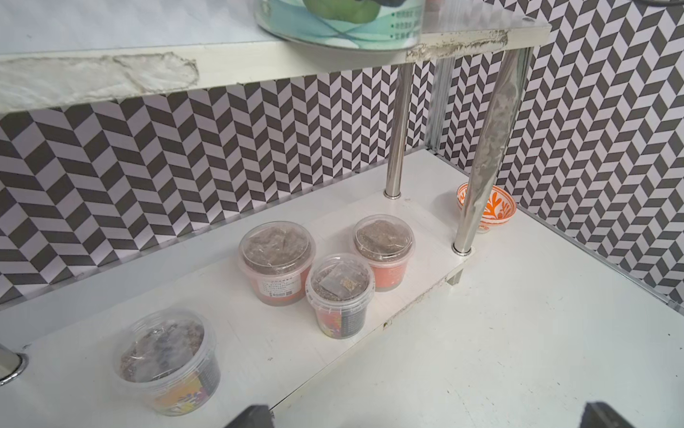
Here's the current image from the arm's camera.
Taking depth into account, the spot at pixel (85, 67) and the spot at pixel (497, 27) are 260mm apart.
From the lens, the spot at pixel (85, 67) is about 138mm away.
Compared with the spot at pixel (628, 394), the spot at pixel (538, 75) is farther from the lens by 228mm.
